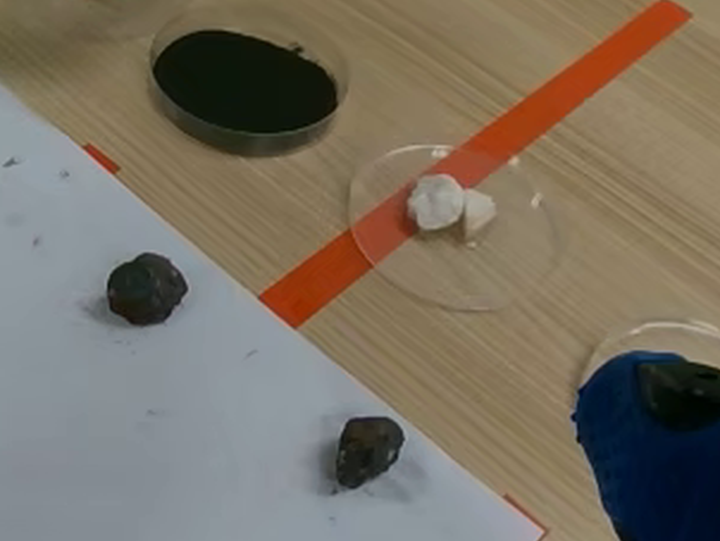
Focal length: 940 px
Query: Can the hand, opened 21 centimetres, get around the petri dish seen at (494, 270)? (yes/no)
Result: Yes
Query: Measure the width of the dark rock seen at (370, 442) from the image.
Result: 2.0 centimetres
